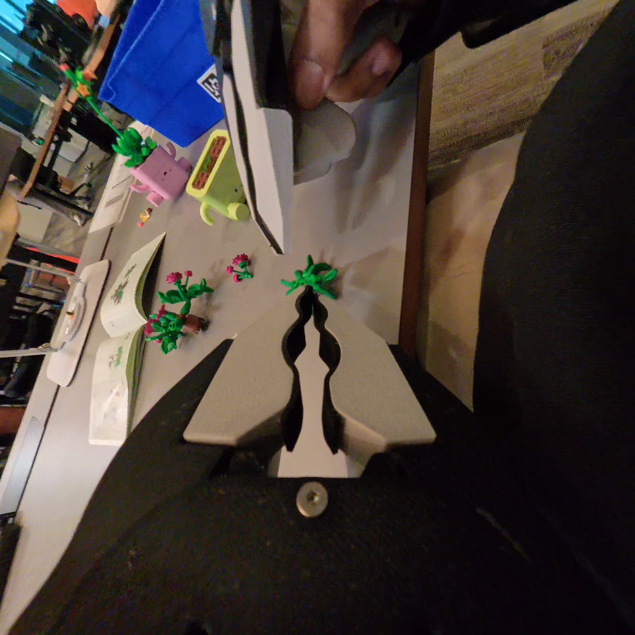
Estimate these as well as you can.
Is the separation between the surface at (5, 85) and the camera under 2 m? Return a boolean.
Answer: false
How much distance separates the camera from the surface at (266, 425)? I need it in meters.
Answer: 0.068 m
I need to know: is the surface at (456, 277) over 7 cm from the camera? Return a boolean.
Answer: true
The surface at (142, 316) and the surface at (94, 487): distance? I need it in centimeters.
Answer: 19.7 cm
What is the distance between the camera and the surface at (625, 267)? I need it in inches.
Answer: 2.9 in
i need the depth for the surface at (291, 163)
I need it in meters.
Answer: 0.127 m
